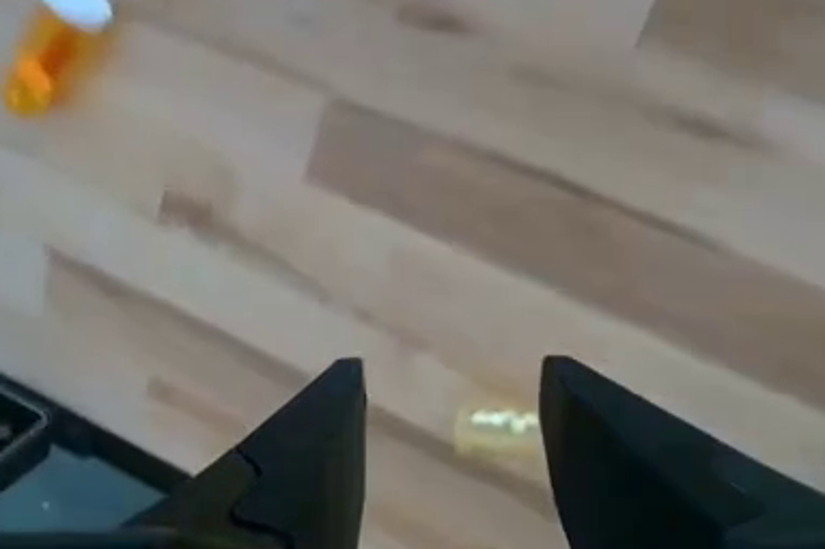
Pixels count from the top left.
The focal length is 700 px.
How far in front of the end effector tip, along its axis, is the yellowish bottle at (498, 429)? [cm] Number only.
16.7

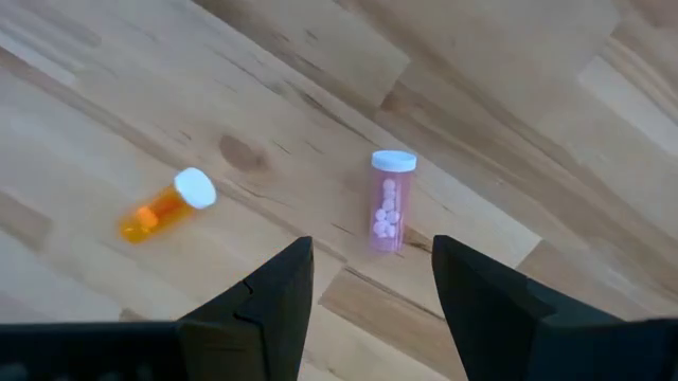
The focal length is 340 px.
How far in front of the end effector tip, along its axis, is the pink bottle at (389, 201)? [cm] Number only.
11.3

